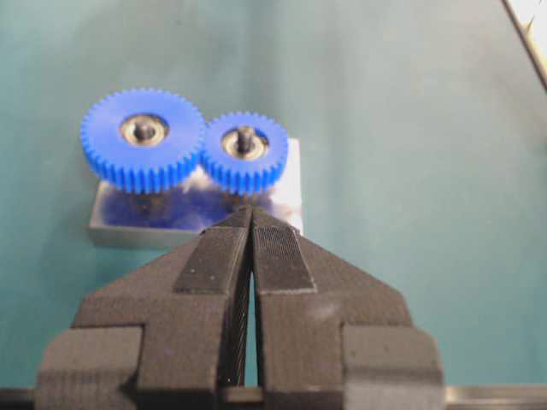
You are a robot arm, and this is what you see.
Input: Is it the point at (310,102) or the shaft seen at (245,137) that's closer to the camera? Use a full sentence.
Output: Depth-wise, of the point at (310,102) and the shaft seen at (245,137), the nearer is the shaft seen at (245,137).
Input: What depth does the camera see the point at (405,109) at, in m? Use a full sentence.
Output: Relative to the camera, the point at (405,109) sits at a depth of 0.542 meters.
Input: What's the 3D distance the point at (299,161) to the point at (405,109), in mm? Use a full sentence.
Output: The segment joining the point at (299,161) and the point at (405,109) has a length of 136 millimeters.
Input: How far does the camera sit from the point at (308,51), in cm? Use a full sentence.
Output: The distance from the camera to the point at (308,51) is 59.1 centimeters.
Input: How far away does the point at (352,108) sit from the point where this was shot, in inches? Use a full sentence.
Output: Measured from the camera, the point at (352,108) is 21.1 inches away.
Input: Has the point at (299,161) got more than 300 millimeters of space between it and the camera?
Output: Yes.
